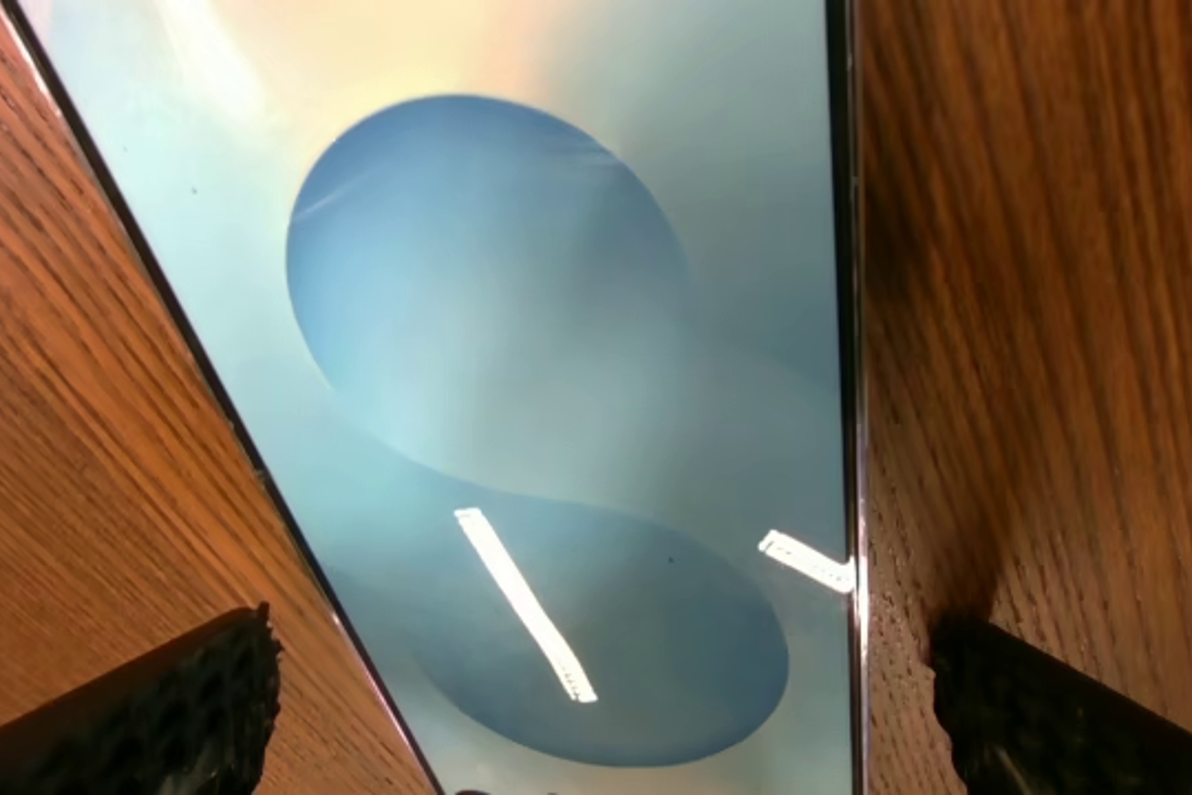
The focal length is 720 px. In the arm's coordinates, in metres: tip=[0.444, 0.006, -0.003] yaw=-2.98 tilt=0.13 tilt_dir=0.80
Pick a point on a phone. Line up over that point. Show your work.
Phone: pixel (488, 208)
Going straight down, the gripper lands at: (617, 621)
Error right in the picture ≈ -0.013 m
Error up in the picture ≈ 0.057 m
Picture right, in the arm's axes = (cos(yaw), sin(yaw)) = (cos(-2.98), sin(-2.98)) = (-0.987, -0.161)
Picture up, in the arm's axes = (-sin(yaw), cos(yaw)) = (0.161, -0.987)
Move = error right × picture right + error up × picture up = -0.013 × (-0.987, -0.161) + 0.057 × (0.161, -0.987) = (0.022, -0.054) m
Goal = tip + move = (0.444, 0.006) + (0.022, -0.054) = (0.466, -0.048) m
Length of the move = √(0.022² + (-0.054)²) = 0.058 m
Lined up before the move (within 0.02 m)? 0.058 ≥ 0.02, so no
